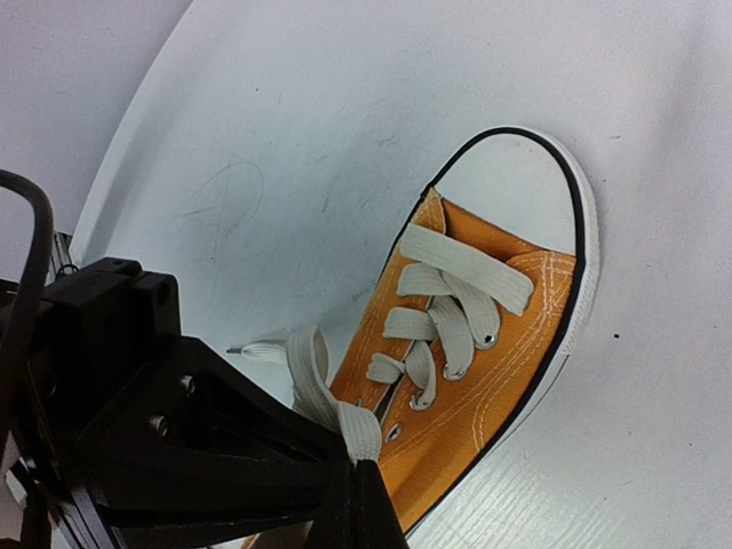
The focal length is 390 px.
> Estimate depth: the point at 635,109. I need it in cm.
14.9 cm
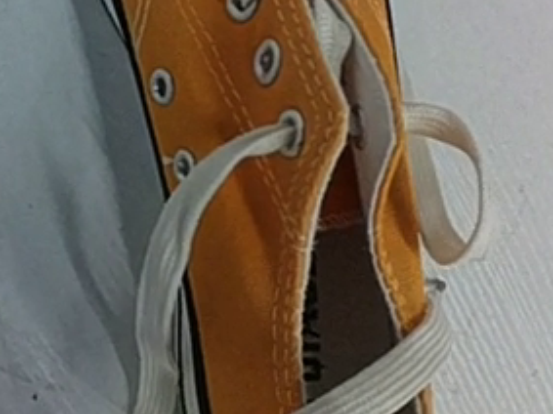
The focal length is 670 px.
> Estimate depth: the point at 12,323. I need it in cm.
17.2 cm
